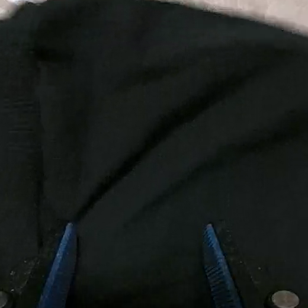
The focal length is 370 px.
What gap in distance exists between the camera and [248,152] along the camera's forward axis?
14.4 cm

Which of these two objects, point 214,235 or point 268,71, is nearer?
point 214,235

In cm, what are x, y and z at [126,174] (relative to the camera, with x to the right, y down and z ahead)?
(-1.0, 0.7, 13.2)

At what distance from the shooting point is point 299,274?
0.462 ft

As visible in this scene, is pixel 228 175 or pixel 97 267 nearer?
pixel 97 267

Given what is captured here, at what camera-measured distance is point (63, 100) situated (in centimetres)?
13.0

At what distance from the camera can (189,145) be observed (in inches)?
5.39

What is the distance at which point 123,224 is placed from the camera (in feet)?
0.411

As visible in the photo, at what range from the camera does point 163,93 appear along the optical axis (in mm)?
136

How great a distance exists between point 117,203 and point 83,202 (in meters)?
0.012

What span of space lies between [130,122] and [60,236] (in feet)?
0.161

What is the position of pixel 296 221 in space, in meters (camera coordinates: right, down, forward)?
(0.061, 0.029, 0.146)

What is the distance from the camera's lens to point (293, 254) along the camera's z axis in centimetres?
14.2

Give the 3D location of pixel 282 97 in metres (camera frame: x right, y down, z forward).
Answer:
(0.054, -0.023, 0.147)

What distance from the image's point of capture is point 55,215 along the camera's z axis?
122 mm

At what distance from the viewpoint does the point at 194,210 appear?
13.3cm

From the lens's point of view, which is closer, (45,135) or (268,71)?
(45,135)

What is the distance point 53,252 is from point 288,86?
0.375 feet

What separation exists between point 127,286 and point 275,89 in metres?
0.098

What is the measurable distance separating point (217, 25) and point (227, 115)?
41 mm
